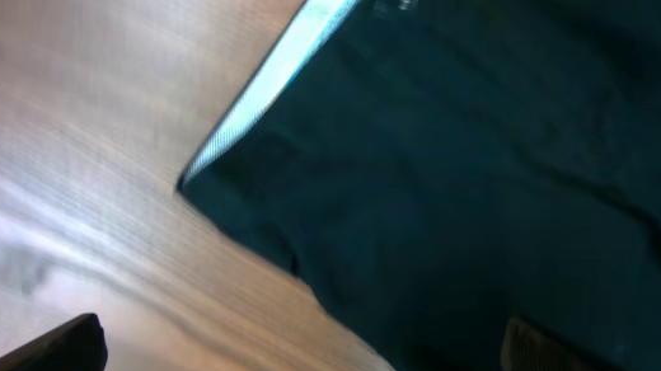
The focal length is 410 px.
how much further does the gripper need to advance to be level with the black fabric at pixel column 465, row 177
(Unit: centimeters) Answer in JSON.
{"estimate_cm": 21.4}
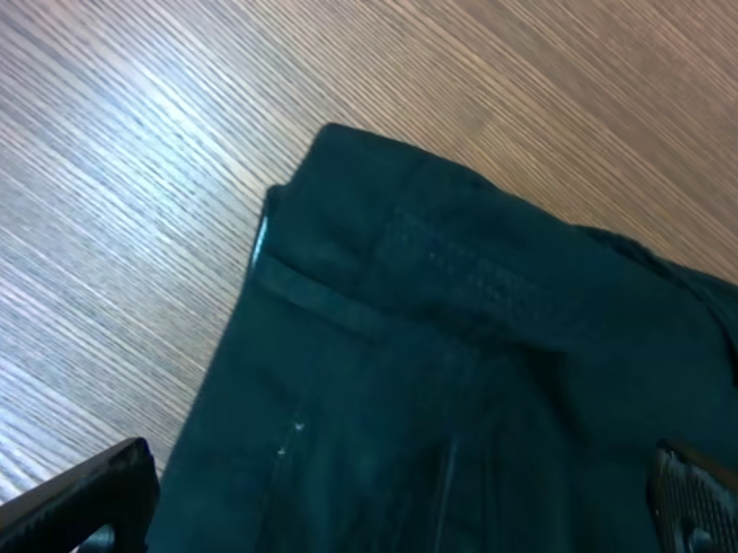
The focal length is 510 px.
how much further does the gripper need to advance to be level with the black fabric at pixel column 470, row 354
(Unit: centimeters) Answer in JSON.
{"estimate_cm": 11.3}
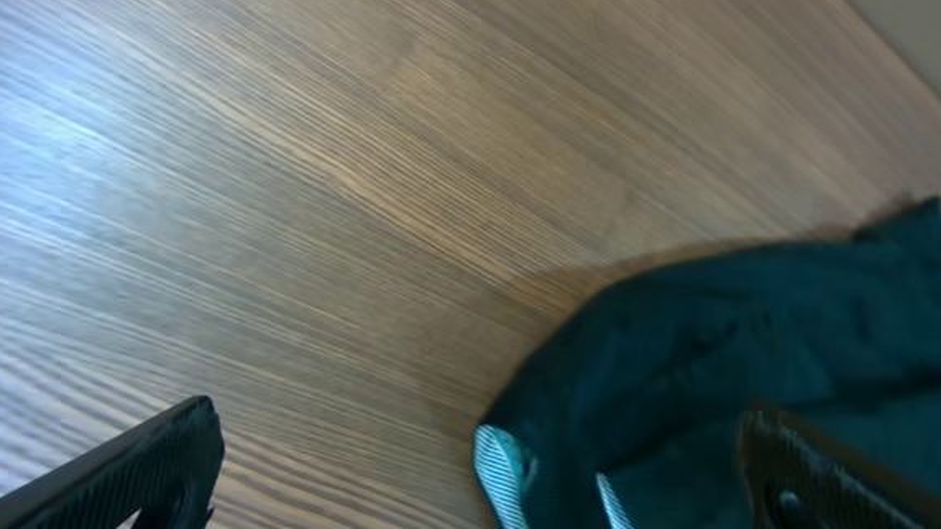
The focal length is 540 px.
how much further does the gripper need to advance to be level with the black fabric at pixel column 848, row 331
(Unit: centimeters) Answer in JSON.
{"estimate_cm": 23.2}
